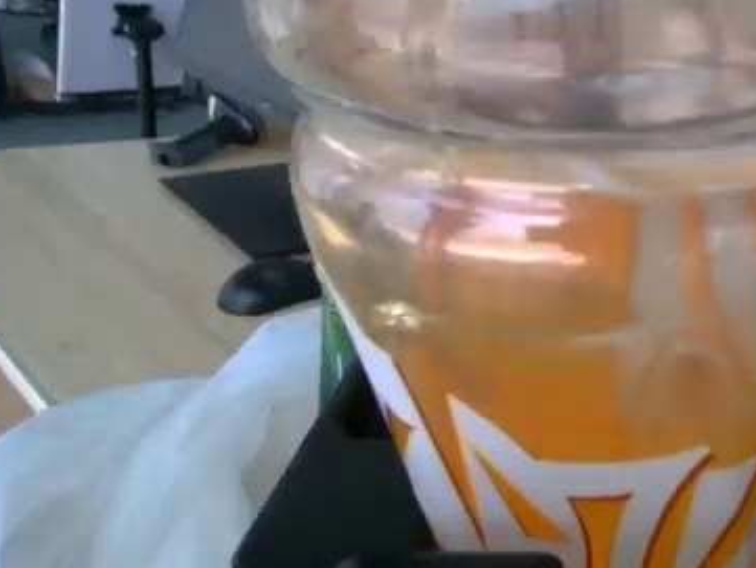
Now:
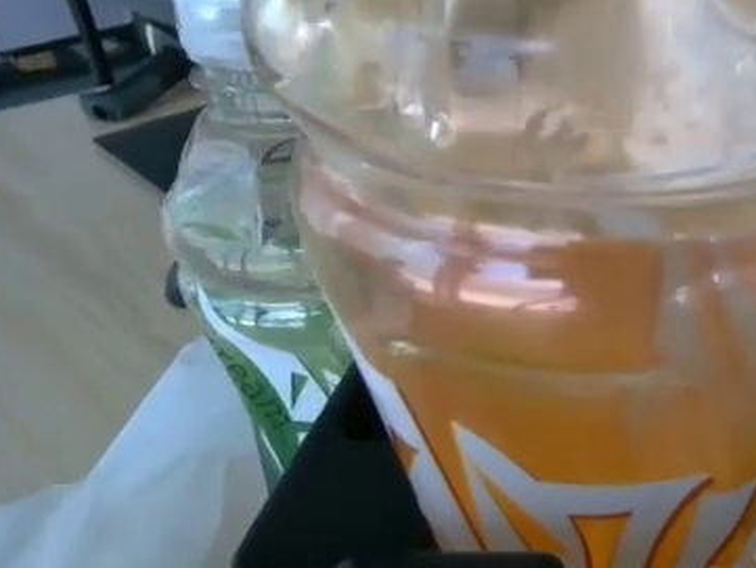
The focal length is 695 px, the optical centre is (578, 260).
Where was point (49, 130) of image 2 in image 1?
[120, 166]
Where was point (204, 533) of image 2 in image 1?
[261, 444]
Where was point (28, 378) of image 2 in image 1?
[110, 346]
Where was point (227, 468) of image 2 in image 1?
[286, 403]
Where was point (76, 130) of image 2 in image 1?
[144, 170]
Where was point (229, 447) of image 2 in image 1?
[291, 389]
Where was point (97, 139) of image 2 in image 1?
[162, 180]
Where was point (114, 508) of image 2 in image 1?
[216, 412]
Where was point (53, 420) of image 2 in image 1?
[130, 377]
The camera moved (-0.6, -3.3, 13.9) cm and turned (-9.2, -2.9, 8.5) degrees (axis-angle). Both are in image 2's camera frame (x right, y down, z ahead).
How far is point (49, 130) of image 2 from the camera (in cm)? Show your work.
In image 1: (120, 166)
Lens distortion: too large to triangulate
Estimated depth ≈ 61.5 cm
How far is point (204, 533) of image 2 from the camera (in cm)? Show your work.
In image 1: (261, 444)
Lens distortion: small
With the camera's turn undone = (261, 444) rotated by (9.2, 2.9, -8.5) degrees = (333, 366)
Disparity in y = 366 - 533 = -167 px
Pixels from centre = 366 - 260 = 106 px
Depth = (focal length × move down - pixels from centre × move ahead) / disparity = (695 × (-3.3) - 106 × 13.9) / (-167) = (-2293.5 - 1473.4) / (-167) = -3766.9 / (-167) = 22.6 cm
